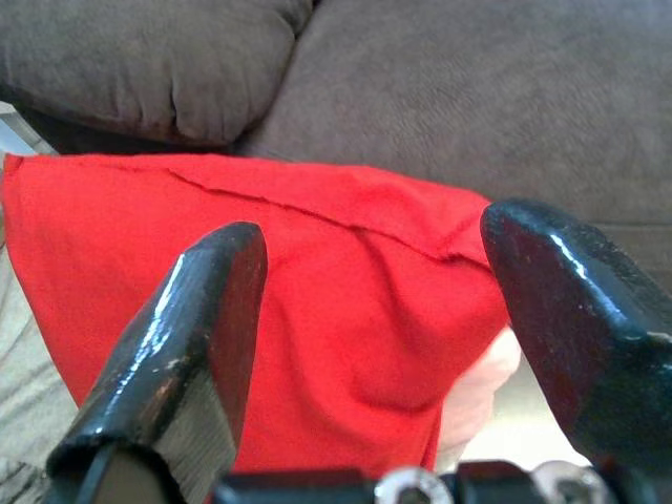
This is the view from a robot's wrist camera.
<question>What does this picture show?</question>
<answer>It shows a piece of red cloth held up between two dark gripper fingers, with brown-grey cushioned furniture behind it.</answer>
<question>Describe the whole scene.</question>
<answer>A bright red cloth with a visible seam or fold near its top edge hangs in the middle of the view, with part of a hand beside it. Two glossy dark gripper fingers reach in from the lower left and the right. Dark brown-grey cushions fill the background, and pale grey fabric is visible at the left.</answer>
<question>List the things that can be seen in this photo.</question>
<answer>A red cloth, two shiny dark gripper fingers, dark cushions, part of a hand and some pale grey fabric are in view.</answer>
<question>Could you check if the point at (88, 114) is closer to the camera than 17 centimeters? (yes/no)</question>
<answer>no</answer>
<question>Say the depth of the point at (401, 171). Report lengths in centimetres.</question>
<answer>32.6 centimeters</answer>
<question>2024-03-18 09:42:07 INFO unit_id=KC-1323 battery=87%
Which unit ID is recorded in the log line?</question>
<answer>KC-1323</answer>
<question>Need the closer of the point at (197, 33) and the point at (349, 440) to the camera.</question>
<answer>the point at (349, 440)</answer>
<question>Estimate how far from the lens the red fabric near (316, 273) is. Report lengths in centimetres.</question>
<answer>22.2 centimeters</answer>
